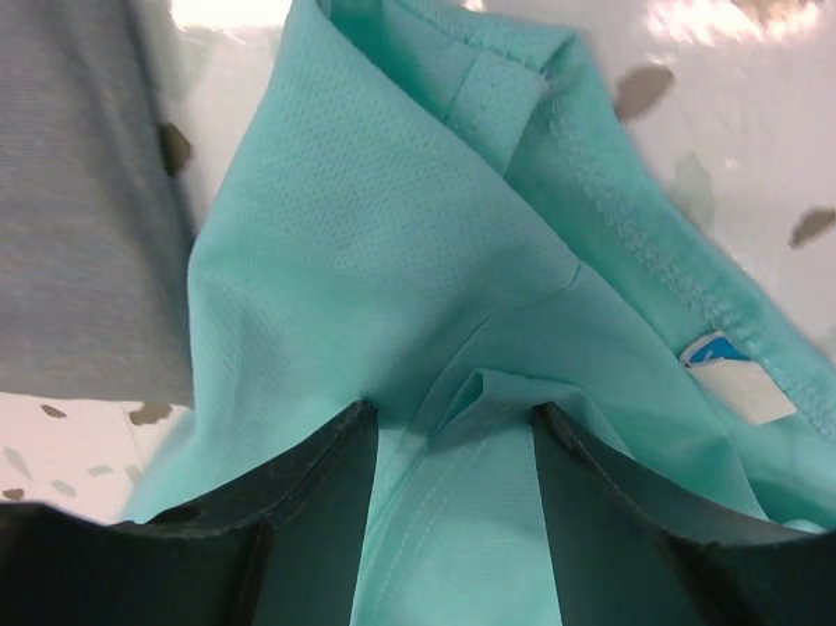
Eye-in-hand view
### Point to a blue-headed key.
I can't find the blue-headed key in this picture.

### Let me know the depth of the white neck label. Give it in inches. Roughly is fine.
5 in

